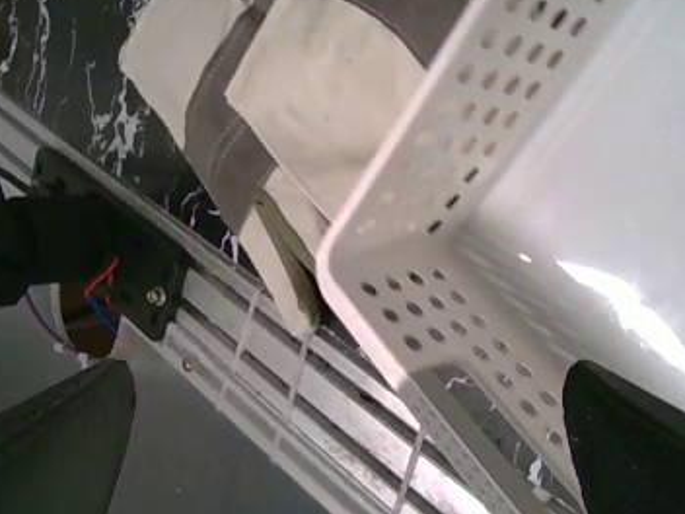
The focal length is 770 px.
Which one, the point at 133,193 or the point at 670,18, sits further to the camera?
the point at 133,193

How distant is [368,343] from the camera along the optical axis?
0.974ft

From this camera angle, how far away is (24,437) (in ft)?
0.33

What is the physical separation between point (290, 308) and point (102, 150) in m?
0.23

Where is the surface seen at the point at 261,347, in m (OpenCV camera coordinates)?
(-0.049, 0.056, 0.469)

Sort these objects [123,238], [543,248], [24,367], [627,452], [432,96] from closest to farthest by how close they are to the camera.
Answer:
[627,452] < [432,96] < [543,248] < [123,238] < [24,367]

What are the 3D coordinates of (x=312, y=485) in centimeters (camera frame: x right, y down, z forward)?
(-1.8, 13.4, 44.4)

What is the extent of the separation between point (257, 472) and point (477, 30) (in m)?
0.32

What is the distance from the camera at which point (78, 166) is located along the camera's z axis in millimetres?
590

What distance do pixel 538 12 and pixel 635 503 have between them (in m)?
0.21

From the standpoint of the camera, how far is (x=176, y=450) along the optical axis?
0.53m

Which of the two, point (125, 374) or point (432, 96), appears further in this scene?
point (432, 96)

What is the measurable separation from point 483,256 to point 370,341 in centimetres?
8.7

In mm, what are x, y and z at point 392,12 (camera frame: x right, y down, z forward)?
(22, -109, 343)

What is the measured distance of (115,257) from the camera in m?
0.55

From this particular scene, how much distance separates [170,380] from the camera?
1.741 ft

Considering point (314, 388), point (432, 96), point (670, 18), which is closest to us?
point (432, 96)

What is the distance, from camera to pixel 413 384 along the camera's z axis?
0.29 m

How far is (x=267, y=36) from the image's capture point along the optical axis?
371 mm

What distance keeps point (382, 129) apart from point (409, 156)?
0.257 feet

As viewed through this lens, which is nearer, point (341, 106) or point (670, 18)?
point (670, 18)

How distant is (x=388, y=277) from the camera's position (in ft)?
1.05

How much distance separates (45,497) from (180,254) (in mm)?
409
